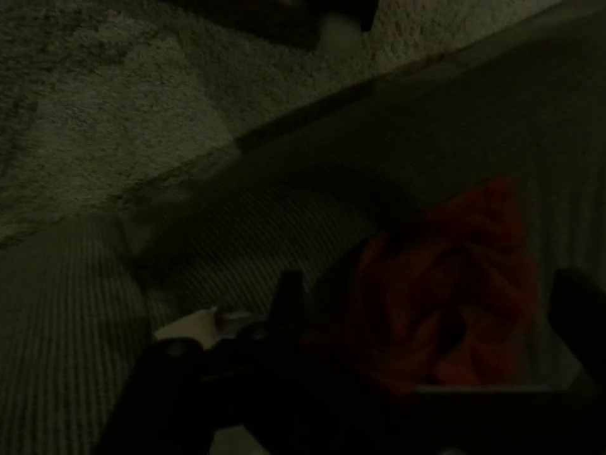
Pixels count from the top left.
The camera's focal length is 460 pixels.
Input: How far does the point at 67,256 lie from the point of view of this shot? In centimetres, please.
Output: Roughly 46.9 cm
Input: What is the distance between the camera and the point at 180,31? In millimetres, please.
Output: Roughly 695 mm
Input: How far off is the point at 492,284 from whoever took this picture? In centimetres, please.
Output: Roughly 44.4 cm
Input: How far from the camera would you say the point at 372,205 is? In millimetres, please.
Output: Roughly 421 mm
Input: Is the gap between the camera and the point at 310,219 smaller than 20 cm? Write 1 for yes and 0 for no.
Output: 0
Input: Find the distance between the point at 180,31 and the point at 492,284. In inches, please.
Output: Roughly 22.0 in
